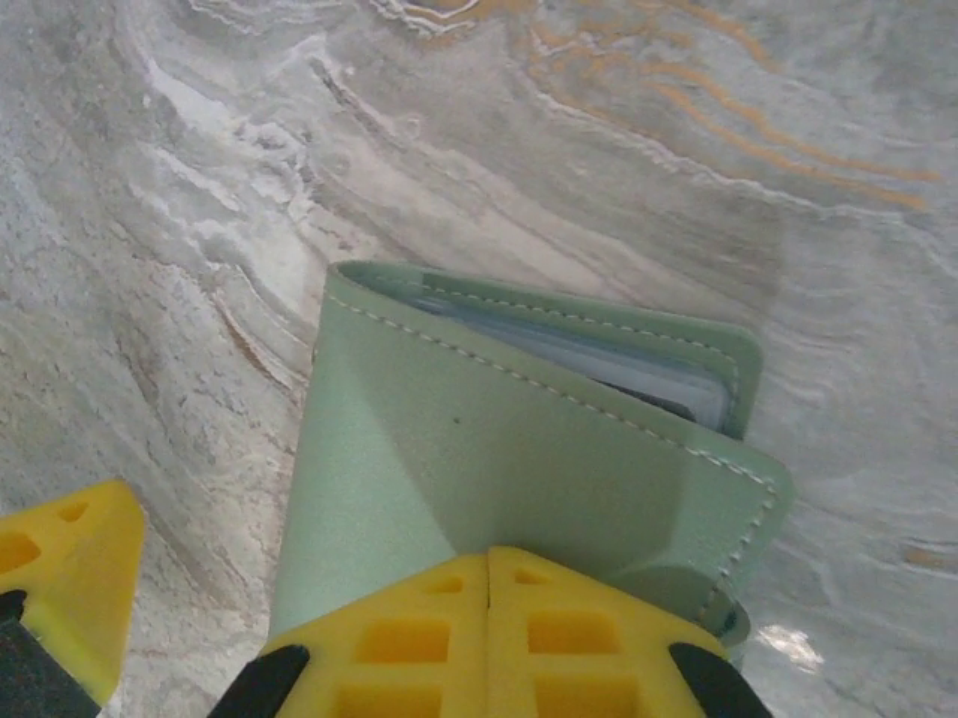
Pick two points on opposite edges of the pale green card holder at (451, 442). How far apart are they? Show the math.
True span ≈ 7.9 cm
Edges: (299, 443), (781, 519)
Span in pixels = √((781 − 299)² + (519 − 443)²) = 488 px
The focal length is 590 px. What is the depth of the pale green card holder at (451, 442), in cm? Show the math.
Depth = focal length × true span / span in pixels = 590 × 7.9 / 488 = 9.6 cm
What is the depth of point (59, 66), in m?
0.137
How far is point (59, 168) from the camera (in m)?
0.142
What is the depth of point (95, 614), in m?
0.109
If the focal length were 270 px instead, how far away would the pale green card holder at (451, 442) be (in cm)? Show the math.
Depth = focal length × true span / span in pixels = 270 × 7.9 / 488 = 4.4 cm
